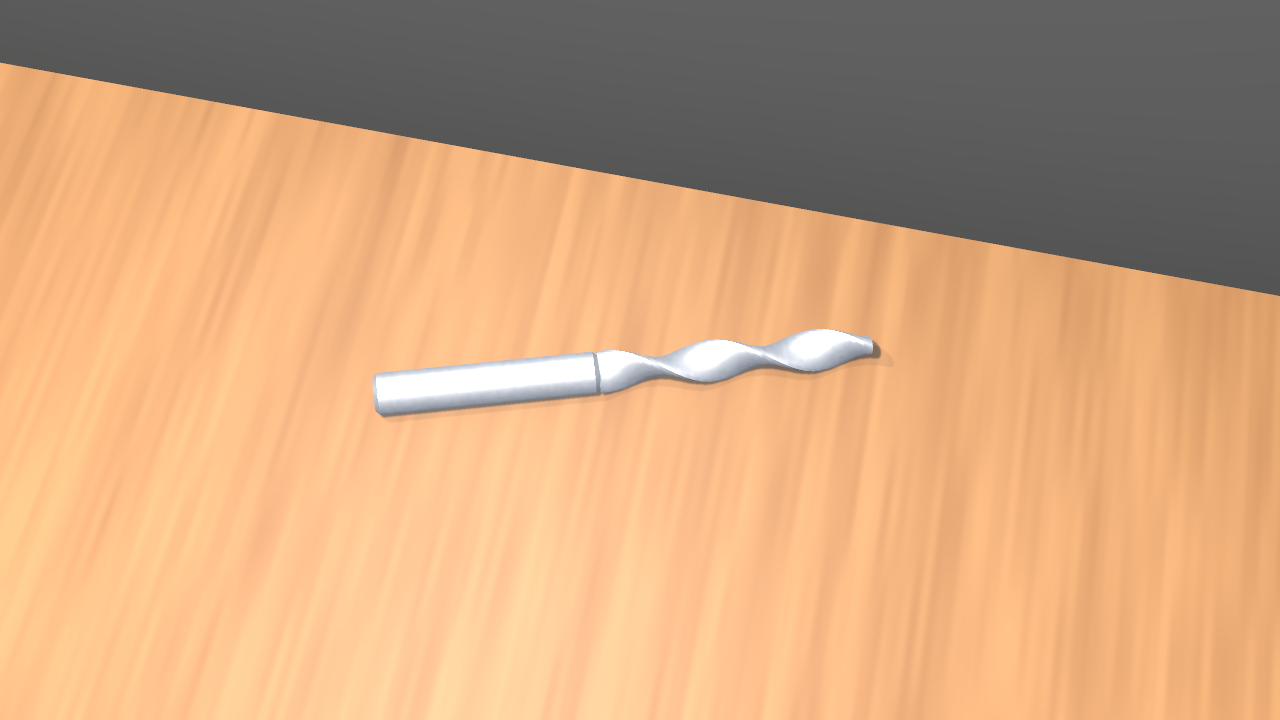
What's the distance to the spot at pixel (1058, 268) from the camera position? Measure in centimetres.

41.8cm

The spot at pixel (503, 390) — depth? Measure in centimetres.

39.9cm

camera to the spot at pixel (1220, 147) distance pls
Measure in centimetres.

39.1cm

